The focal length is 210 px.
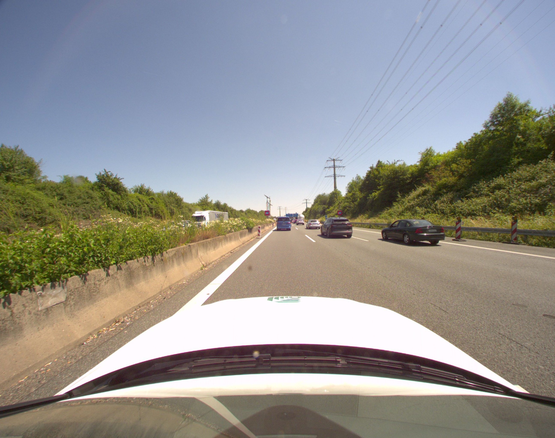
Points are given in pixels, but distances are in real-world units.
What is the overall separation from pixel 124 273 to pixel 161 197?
53353mm

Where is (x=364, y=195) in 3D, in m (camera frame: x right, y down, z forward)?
(19.79, -5.26, 49.59)

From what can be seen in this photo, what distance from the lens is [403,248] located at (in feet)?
33.3

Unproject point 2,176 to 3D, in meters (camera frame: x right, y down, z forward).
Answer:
(-30.34, -4.39, 22.60)

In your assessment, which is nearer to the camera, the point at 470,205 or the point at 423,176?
the point at 470,205

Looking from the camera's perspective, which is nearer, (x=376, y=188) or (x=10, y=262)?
(x=10, y=262)

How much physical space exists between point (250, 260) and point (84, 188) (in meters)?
38.3

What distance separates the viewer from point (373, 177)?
47461 millimetres

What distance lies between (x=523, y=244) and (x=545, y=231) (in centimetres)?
98

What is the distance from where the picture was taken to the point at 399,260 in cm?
721

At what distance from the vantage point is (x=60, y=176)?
1152 inches

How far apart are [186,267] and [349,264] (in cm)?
493

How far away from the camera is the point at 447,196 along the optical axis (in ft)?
75.1

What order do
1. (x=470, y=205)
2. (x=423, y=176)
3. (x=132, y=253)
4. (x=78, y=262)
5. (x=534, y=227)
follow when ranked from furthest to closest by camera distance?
1. (x=423, y=176)
2. (x=470, y=205)
3. (x=534, y=227)
4. (x=132, y=253)
5. (x=78, y=262)

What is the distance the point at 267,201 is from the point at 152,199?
2488 cm

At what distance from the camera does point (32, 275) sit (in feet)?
7.47

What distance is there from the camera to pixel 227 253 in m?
9.23

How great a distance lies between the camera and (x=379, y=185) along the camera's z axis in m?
46.6

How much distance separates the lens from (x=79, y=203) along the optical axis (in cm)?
2772

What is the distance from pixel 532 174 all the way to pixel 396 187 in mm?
22121

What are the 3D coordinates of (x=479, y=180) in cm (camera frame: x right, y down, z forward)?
(2058, -380, 2159)

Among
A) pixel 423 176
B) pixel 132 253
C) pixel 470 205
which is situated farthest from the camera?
pixel 423 176

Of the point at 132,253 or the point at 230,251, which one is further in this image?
the point at 230,251
